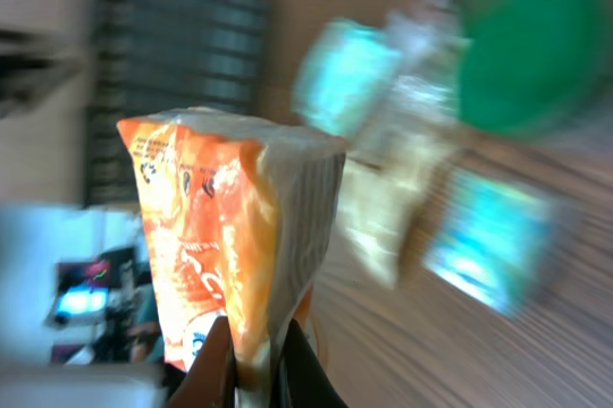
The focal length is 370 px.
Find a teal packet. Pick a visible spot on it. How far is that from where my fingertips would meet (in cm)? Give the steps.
Where the fingertips would meet: pixel (267, 337), depth ≈ 9.5 cm
Teal packet: pixel (489, 249), depth ≈ 21.1 cm
Ahead = object depth - fingertip depth = 21.1 - 9.5 = 11.6 cm
Right of the fingertips ≈ 12.8 cm
Down from the fingertips ≈ -0.7 cm
Straight-line distance = sqrt(ahead^2 + right^2 + down^2) = sqrt(11.6^2 + 12.8^2 + (-0.7)^2) = 17.3 cm
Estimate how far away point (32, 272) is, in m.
3.415
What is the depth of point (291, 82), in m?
0.498
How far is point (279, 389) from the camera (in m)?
0.075
